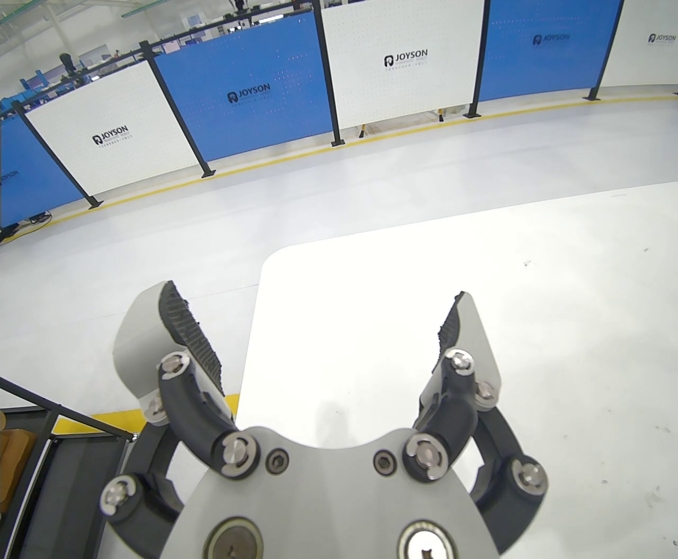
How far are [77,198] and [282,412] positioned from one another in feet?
12.550

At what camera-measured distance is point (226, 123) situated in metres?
2.375

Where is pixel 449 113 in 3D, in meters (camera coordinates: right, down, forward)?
(1.257, -1.799, 2.565)

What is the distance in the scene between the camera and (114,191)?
2.699 metres

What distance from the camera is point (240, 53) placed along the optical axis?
2015mm

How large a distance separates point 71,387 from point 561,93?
4.703 metres

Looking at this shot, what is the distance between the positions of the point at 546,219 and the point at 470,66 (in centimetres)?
282.4

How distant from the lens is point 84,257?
2005 mm

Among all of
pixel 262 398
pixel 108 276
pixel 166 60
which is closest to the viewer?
pixel 262 398

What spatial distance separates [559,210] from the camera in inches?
15.64

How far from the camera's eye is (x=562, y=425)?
210 mm

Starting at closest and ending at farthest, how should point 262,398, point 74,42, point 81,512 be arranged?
point 262,398
point 81,512
point 74,42

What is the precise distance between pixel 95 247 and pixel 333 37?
268.3 cm

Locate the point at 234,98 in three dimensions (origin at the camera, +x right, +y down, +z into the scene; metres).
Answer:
(-0.869, -1.703, 2.242)

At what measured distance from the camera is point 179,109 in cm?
223.7

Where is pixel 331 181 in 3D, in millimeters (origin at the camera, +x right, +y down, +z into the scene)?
(15, -846, 2071)

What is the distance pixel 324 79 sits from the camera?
7.288 feet

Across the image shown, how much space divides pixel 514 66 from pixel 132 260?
147.90 inches

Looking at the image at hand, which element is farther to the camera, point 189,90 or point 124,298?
point 189,90

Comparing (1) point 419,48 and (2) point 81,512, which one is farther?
(1) point 419,48

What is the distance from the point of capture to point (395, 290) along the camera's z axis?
13.62 inches

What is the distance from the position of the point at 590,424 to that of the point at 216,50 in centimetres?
296.7

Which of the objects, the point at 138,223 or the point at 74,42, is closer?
the point at 138,223
